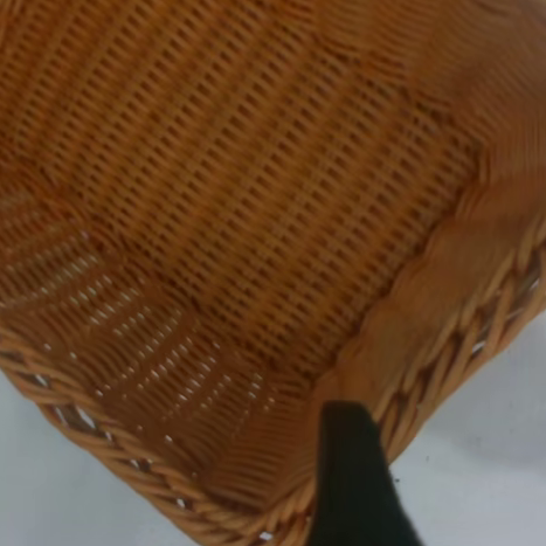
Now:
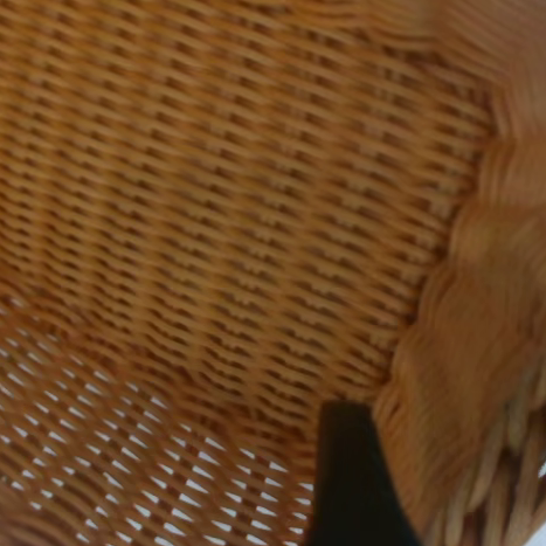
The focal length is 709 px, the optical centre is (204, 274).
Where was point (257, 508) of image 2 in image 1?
[235, 408]
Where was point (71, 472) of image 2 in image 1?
[101, 345]
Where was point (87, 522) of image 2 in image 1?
[110, 378]
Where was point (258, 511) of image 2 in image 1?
[235, 411]
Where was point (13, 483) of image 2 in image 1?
[58, 337]
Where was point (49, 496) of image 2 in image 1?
[84, 354]
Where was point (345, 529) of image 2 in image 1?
on the gripper
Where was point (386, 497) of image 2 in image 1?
on the gripper
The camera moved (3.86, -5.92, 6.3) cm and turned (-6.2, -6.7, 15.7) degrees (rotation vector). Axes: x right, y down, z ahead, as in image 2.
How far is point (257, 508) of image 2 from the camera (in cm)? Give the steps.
Match in image 1: (235, 408)
Lens distortion: small
Corrected for the turn = (235, 408) rotated by (6.2, 6.7, -15.7) degrees = (342, 307)
Disparity in y = 307 - 508 = -201 px
Pixels from centre = 307 - 274 = 33 px
Depth = (focal length × move down - pixels from centre × move ahead) / disparity = (709 × (-5.92) - 33 × 6.3) / (-201) = (-4197.28 - 207.9) / (-201) = -4405.18 / (-201) = 21.9 cm
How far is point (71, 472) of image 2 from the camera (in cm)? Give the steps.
Match in image 1: (101, 345)
Lens distortion: small
Corrected for the turn = (101, 345) rotated by (6.2, 6.7, -15.7) degrees = (196, 282)
Disparity in y = 282 - 472 = -190 px
Pixels from centre = 282 - 274 = 8 px
Depth = (focal length × move down - pixels from centre × move ahead) / disparity = (709 × (-5.92) - 8 × 6.3) / (-190) = (-4197.28 - 50.4) / (-190) = -4247.68 / (-190) = 22.4 cm
